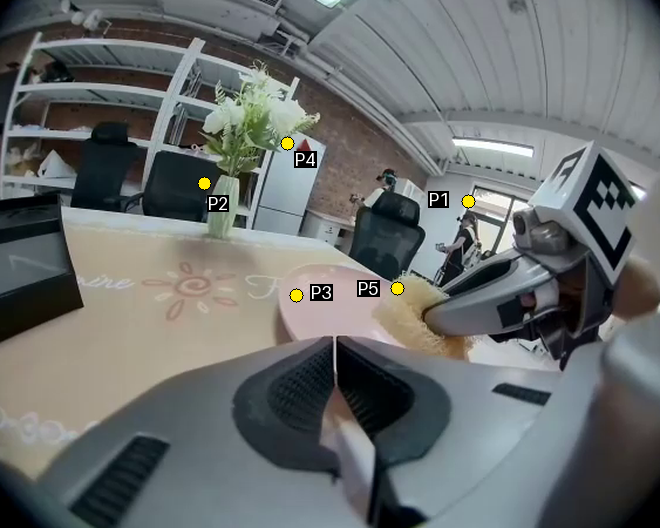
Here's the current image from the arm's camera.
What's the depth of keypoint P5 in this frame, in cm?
15 cm

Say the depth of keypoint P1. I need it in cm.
319 cm

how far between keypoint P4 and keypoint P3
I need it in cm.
179 cm

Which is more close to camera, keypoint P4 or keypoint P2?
keypoint P2

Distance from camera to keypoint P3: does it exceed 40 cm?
no

